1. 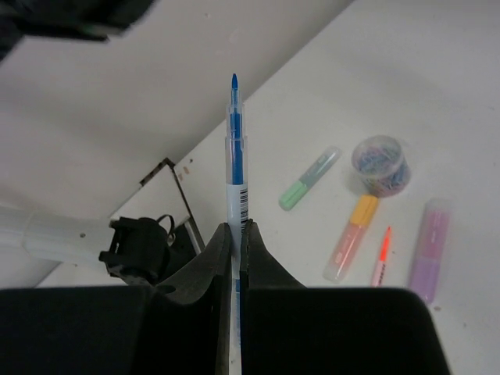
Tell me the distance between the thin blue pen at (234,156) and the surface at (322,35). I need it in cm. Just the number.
62
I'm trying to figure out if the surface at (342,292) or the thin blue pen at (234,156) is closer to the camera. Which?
surface at (342,292)
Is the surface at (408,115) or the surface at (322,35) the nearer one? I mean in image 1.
surface at (408,115)
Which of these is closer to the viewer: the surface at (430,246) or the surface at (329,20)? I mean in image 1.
surface at (430,246)
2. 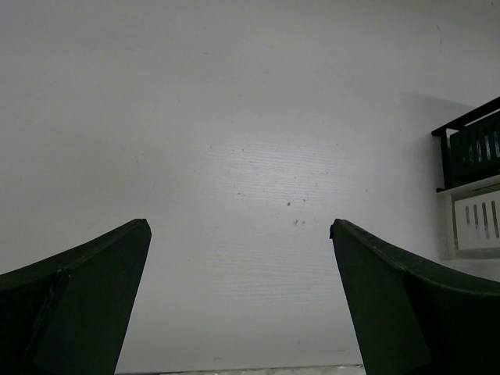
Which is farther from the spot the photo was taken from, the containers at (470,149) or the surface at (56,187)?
containers at (470,149)
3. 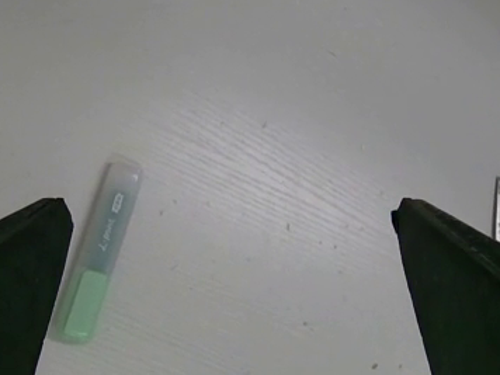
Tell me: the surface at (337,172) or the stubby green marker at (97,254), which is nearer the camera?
stubby green marker at (97,254)
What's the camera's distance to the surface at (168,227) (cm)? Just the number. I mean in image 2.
38
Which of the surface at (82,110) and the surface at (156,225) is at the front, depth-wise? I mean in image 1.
surface at (156,225)
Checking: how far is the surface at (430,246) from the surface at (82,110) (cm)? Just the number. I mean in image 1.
63
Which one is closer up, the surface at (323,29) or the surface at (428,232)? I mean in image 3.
surface at (428,232)
